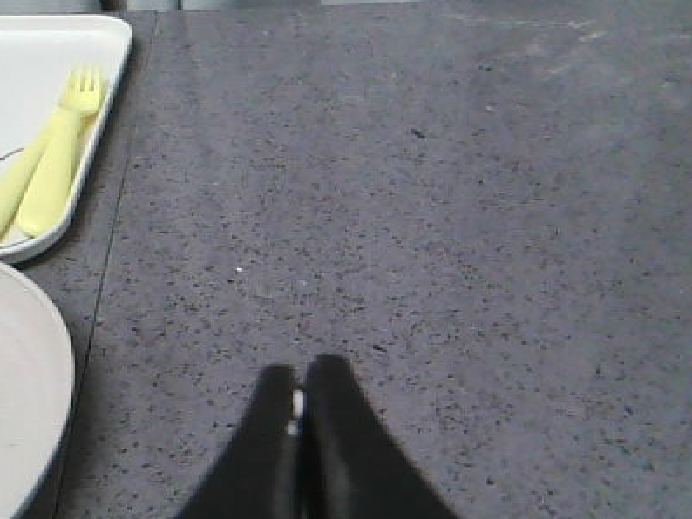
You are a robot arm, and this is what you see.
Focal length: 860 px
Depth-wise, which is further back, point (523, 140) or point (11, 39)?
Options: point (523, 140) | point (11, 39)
point (11, 39)
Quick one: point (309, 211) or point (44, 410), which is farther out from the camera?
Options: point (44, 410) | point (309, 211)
point (309, 211)
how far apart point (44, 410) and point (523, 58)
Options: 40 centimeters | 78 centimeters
40 centimeters
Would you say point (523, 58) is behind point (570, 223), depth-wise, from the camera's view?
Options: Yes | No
Yes
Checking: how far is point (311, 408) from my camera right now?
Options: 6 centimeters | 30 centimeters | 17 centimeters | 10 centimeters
10 centimeters
